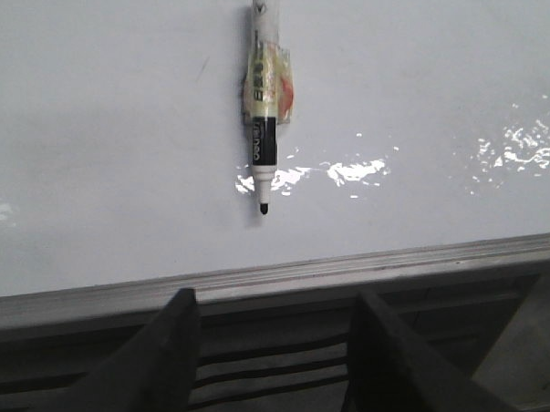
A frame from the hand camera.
pixel [435, 161] camera range:
29.4 cm
sensor-to-pixel [264, 293] distance:
28.2 cm
additional distance pixel [63, 375] beyond pixel [179, 128]:
6.4 cm
